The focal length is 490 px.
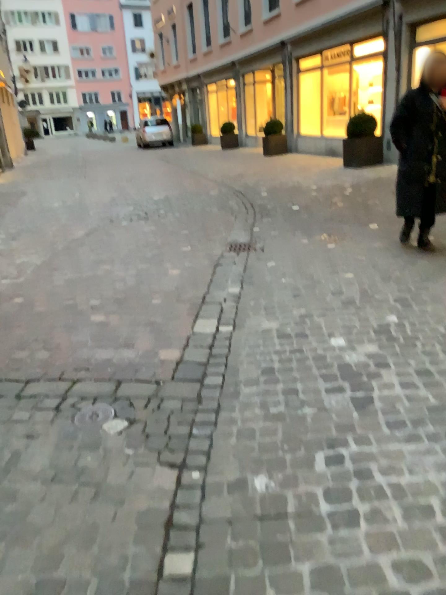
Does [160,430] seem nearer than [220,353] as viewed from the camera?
Yes

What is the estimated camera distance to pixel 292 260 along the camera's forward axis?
4.23 metres

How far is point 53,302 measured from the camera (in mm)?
3688

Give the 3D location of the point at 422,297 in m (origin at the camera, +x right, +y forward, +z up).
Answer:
(1.36, 3.31, -0.04)

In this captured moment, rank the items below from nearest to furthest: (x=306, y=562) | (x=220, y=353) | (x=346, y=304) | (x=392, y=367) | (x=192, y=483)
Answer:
(x=306, y=562), (x=192, y=483), (x=392, y=367), (x=220, y=353), (x=346, y=304)

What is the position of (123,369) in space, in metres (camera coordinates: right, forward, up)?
(-0.53, 2.63, -0.42)

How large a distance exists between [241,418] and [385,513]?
2.49 ft

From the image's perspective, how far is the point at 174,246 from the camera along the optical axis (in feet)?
16.1

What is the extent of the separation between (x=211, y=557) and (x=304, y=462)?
52 centimetres

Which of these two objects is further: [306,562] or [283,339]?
[283,339]

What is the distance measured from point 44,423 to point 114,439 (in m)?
0.37

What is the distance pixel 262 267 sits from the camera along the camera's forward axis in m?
4.13

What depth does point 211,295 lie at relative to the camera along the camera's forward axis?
11.9 feet

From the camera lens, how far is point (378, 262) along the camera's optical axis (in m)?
4.02

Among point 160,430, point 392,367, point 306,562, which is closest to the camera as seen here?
point 306,562

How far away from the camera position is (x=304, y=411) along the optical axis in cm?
214

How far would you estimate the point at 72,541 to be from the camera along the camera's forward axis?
5.11 feet

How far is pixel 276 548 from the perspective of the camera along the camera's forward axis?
4.83ft

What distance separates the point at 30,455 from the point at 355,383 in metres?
1.46

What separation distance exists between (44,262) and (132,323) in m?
2.01

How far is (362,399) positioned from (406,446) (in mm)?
354

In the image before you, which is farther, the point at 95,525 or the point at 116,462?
the point at 116,462

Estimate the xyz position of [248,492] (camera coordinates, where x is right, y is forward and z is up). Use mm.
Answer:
(93, 1720, -708)
